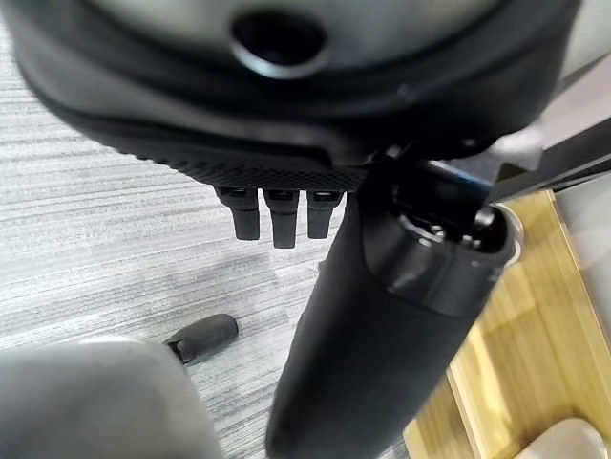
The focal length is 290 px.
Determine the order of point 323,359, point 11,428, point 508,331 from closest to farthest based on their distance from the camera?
1. point 323,359
2. point 11,428
3. point 508,331

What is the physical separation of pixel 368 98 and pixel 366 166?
0.017 meters

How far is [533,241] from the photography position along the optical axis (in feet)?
1.517

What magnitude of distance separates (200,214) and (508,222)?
22.40 inches

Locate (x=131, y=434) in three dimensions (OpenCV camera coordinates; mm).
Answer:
(-62, 64, 95)

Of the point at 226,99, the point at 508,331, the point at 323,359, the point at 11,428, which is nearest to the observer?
the point at 226,99

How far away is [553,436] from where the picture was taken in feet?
1.219

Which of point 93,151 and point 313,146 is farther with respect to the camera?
point 93,151

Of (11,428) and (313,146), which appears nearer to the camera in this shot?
(313,146)

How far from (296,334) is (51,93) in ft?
0.247

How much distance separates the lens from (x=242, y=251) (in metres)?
0.574

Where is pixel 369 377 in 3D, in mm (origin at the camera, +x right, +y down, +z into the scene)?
(12, 32, 68)

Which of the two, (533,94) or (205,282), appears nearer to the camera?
(533,94)

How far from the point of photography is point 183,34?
4.1cm

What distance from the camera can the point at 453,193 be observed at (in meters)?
0.061

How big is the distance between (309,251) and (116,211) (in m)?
0.365

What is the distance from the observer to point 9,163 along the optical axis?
1.556ft

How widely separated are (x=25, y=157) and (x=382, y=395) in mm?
684

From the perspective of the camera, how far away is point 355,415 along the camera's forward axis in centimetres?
7.4

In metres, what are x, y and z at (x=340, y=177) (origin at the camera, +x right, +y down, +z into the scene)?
(0.005, -0.016, 0.071)

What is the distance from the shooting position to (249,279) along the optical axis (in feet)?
1.868

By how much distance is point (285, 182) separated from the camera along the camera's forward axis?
0.267 ft
